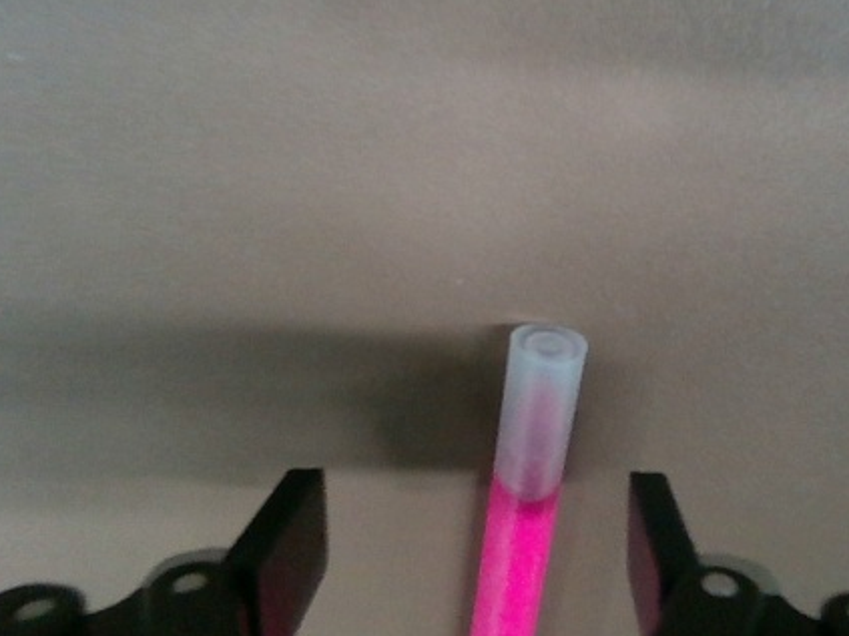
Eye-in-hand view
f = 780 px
Q1. tool tip to the pink marker, distance please
Tell me briefly.
A1. Approximately 2.7 centimetres.

